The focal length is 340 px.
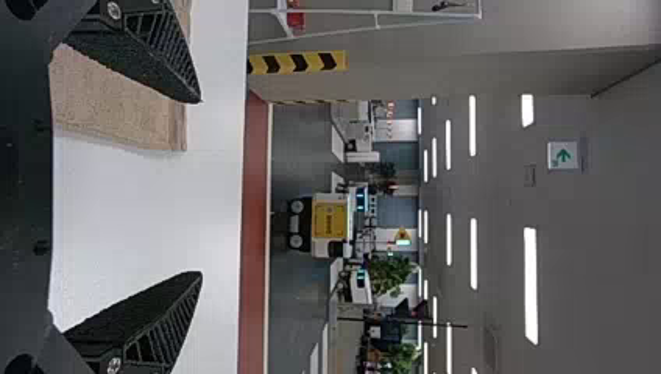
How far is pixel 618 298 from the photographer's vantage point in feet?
7.834

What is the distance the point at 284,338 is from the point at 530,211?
3081mm

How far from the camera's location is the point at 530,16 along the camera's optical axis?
199.1cm

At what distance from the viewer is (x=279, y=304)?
135.99 inches

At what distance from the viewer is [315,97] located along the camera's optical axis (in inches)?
111.17

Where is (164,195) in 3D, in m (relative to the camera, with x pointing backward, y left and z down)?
(-0.385, 0.195, 0.011)

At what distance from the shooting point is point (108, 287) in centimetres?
30.6

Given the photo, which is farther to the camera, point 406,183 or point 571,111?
point 406,183

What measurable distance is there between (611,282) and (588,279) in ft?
0.904

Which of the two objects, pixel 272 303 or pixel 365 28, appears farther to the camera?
pixel 272 303

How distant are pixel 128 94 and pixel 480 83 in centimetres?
258.7

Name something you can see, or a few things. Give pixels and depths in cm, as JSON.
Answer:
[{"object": "towel", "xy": [117, 106], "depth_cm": 30.5}]

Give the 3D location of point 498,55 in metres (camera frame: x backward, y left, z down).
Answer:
(-2.029, -0.981, -0.787)

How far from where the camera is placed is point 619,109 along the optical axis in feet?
7.773

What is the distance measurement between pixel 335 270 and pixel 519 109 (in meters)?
4.657

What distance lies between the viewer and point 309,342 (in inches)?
186.53

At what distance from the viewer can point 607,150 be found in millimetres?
2501

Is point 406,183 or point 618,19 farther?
point 406,183
